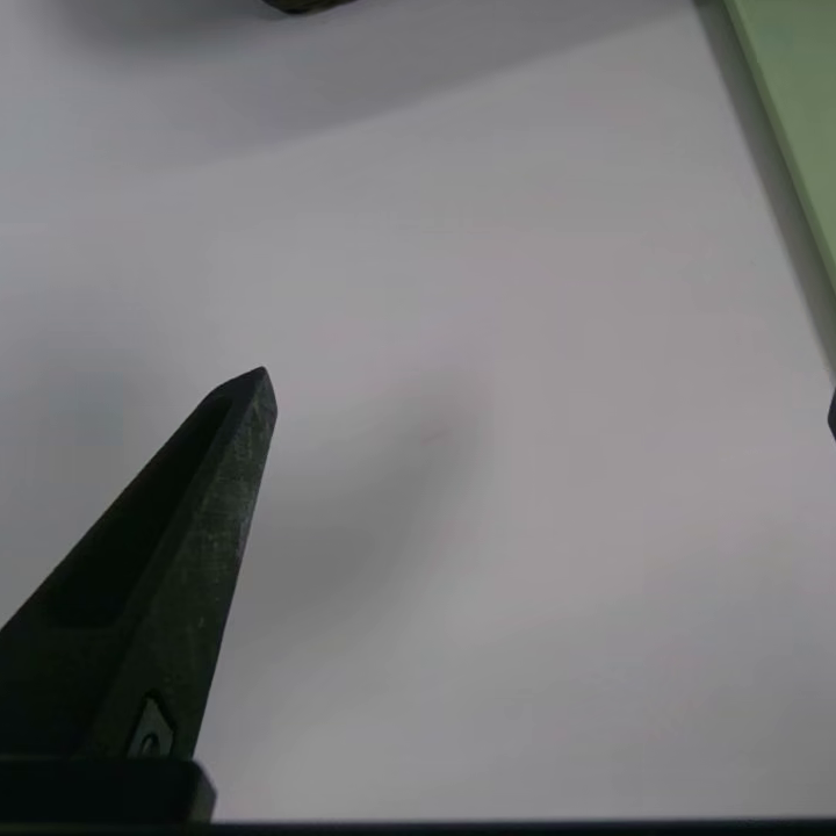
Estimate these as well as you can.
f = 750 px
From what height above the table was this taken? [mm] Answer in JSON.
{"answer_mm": 260}
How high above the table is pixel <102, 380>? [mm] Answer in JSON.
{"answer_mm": 0}
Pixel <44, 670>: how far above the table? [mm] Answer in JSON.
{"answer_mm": 191}
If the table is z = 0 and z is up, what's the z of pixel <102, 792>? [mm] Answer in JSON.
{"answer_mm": 200}
